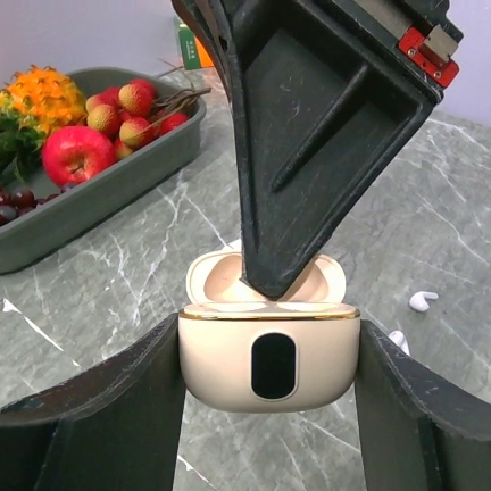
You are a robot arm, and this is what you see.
Q: how far are the fingertips from the lid at (216, 272) in inches? Answer in JSON. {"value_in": 1.1}
How far is the cream-beige charging case at (256, 355) from the end effector fingertips in inches? Answer in JSON. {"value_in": 1.2}
